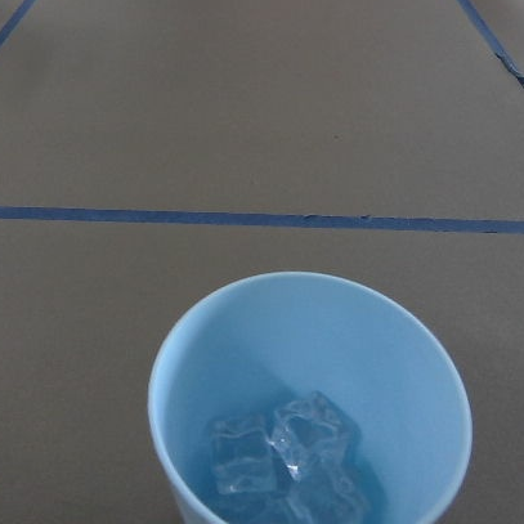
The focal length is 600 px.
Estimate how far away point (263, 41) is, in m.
0.486
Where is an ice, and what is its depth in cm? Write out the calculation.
Pixel: (247, 430)
Edges: (212, 459), (271, 451)
Span in the image = sqrt((271 - 212)^2 + (459 - 451)^2) = 60 px
Real span: about 2.0 cm
Distance from the camera = focal length * real span / span in the image = 600 * 2.0 / 60 = 20.0 cm
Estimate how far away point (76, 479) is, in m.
0.215
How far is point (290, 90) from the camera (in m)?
0.427
